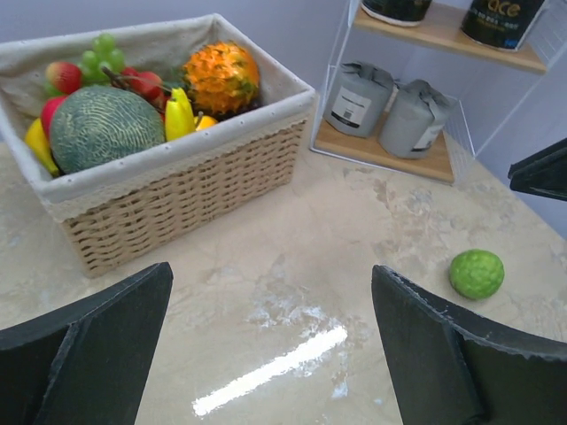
Q: Which one is farther, camera-wise: the point at (x=178, y=166) or the point at (x=547, y=129)?
A: The point at (x=547, y=129)
Q: Is it the point at (x=412, y=378) or the point at (x=67, y=289) that's farther from the camera?
A: The point at (x=67, y=289)
Q: For this image, determine the depth of the point at (x=411, y=151).
A: About 68.0 cm
Q: Which object, the point at (x=226, y=328) or the point at (x=535, y=200), has more distance to the camera?
A: The point at (x=535, y=200)
Q: If I drew a straight line from the point at (x=226, y=328) to the point at (x=547, y=129), how long would it be?
A: About 70.6 cm
Q: Compute the norm of the vector from the point at (x=412, y=378) to the point at (x=178, y=166).
A: About 34.5 cm
